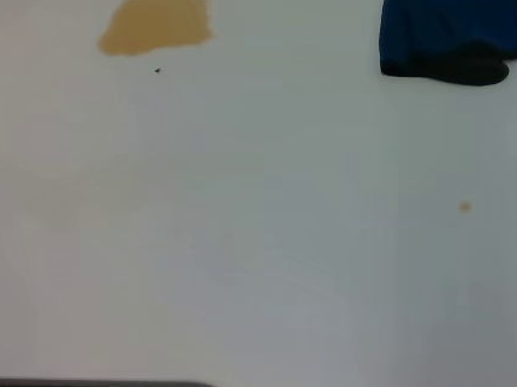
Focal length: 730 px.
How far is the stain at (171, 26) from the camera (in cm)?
64.8
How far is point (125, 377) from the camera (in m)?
0.46
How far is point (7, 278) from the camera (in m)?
0.50
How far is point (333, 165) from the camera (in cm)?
53.7
